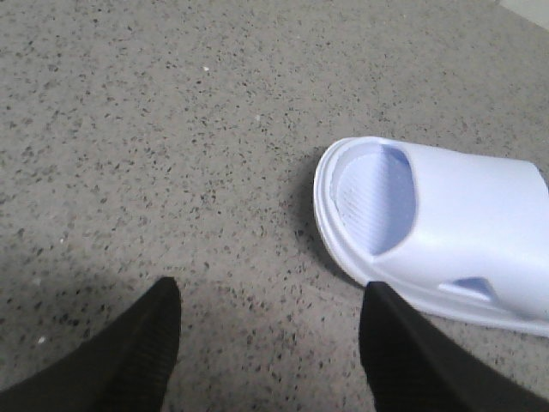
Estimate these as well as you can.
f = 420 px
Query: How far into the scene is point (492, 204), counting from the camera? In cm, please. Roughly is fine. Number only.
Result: 22
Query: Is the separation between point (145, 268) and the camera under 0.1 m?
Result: No.
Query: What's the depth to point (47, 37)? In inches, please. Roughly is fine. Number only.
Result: 9
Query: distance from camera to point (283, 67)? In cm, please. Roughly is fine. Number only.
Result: 29
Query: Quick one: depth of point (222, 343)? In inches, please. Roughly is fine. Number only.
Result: 7
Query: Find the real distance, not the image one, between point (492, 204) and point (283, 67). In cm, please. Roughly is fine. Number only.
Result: 16
